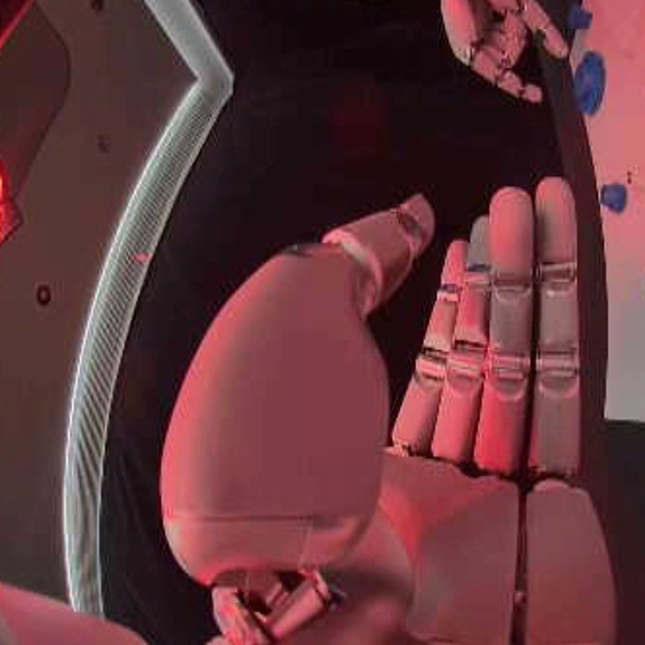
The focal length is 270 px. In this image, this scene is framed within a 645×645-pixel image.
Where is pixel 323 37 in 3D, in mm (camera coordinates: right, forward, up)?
(-61, 1083, 1200)

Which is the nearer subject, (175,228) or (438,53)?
(438,53)

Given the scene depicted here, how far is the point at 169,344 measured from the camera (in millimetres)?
1046

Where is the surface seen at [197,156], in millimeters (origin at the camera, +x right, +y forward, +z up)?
(-741, 1312, 723)

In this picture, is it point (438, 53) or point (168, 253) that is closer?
point (438, 53)

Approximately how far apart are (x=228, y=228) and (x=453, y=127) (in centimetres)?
89.9

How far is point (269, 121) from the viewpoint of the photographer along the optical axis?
1.101 meters

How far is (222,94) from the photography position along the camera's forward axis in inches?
55.46

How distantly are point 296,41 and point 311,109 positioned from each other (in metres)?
0.587

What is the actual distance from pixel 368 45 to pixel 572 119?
43.09 inches

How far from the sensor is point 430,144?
716 mm

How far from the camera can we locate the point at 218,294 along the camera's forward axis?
97.0cm

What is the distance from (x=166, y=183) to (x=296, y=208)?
0.863 meters

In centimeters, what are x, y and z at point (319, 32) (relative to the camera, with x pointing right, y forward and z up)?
(-8.6, 108.5, 124.0)

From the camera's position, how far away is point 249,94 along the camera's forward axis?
1.253 m

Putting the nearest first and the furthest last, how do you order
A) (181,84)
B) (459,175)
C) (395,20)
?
(459,175) → (395,20) → (181,84)

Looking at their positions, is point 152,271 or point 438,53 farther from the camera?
point 152,271

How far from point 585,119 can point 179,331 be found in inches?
50.06

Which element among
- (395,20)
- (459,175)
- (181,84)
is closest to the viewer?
(459,175)

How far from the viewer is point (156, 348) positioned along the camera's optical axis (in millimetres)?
1087

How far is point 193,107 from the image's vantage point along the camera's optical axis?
131.2 centimetres

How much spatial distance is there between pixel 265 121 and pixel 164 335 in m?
0.899

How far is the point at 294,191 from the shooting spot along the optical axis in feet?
3.018
